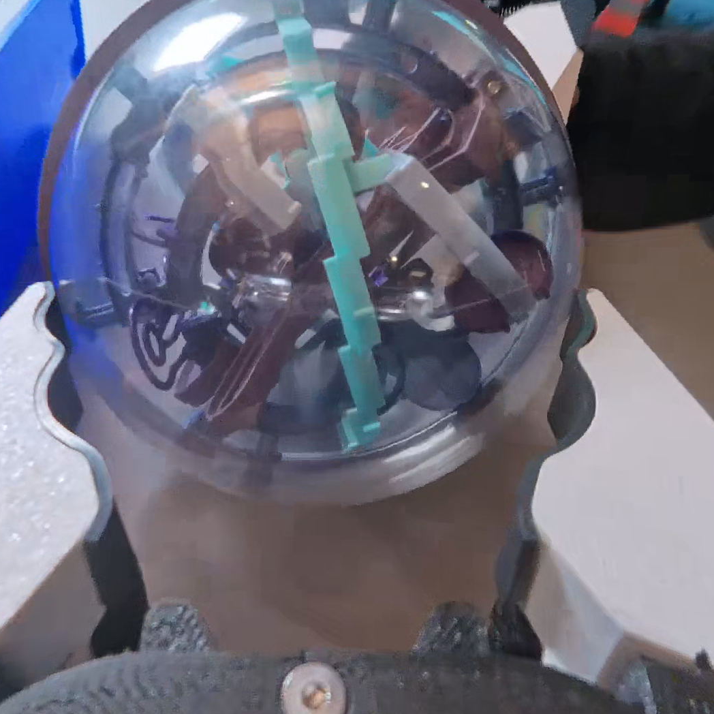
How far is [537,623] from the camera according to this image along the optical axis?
0.077m

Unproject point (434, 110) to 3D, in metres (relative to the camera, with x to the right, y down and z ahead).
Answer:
(0.017, -0.055, 0.120)

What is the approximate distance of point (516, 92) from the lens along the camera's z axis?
0.124 meters

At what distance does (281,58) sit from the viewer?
113mm

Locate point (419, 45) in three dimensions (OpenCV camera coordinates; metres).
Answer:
(0.013, -0.070, 0.119)

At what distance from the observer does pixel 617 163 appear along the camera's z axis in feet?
1.283

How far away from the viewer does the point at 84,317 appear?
0.120 metres

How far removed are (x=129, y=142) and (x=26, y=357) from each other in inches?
2.05

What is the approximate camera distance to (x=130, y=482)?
0.651 ft

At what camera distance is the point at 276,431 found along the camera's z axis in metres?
0.124

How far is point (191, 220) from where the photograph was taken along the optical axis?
0.116 metres

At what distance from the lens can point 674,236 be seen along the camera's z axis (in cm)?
40.0

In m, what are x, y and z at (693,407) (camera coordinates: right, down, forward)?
(0.054, 0.008, 0.095)
